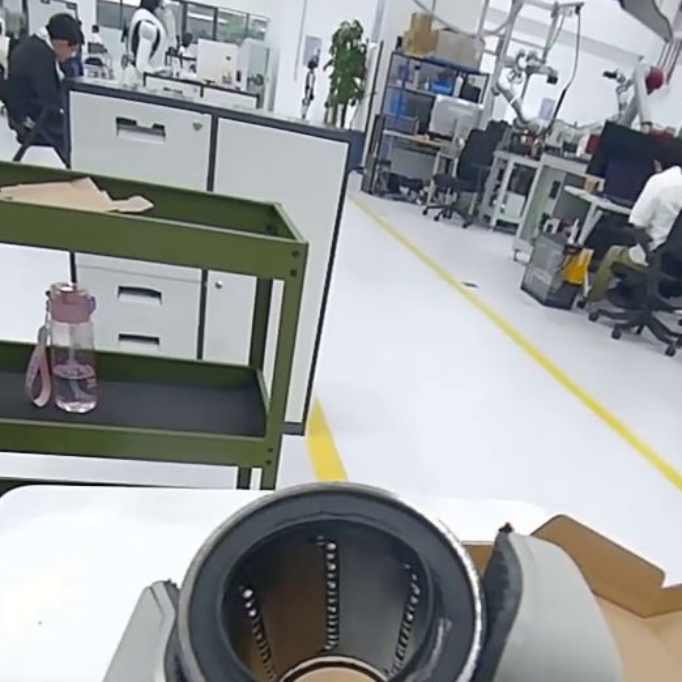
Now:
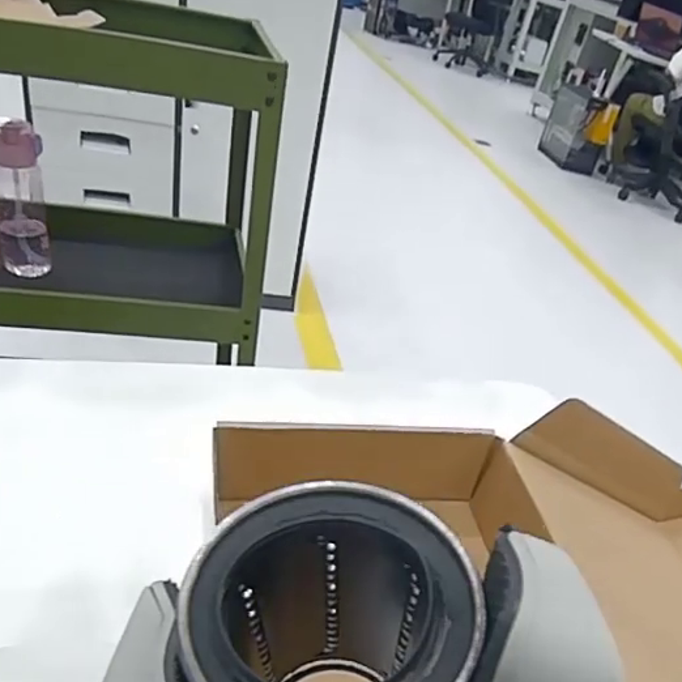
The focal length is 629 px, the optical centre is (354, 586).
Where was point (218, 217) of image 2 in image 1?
[241, 359]
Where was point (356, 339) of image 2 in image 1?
[362, 458]
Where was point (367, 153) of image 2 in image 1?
[369, 296]
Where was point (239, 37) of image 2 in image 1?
[264, 217]
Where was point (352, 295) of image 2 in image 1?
[358, 420]
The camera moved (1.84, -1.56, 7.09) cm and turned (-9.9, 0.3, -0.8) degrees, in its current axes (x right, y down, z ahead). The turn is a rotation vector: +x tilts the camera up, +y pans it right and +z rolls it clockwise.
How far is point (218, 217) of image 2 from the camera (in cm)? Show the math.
In image 1: (241, 359)
Lens distortion: too large to triangulate
Depth ≈ 181.9 cm
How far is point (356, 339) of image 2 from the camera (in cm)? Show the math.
In image 1: (362, 458)
Lens distortion: small
Corrected for the turn = (362, 458) rotated by (9.9, -0.3, 0.8) degrees = (362, 340)
Shift in x = 362 - 356 = 6 px, too small to triangulate
Depth ≈ 188.8 cm
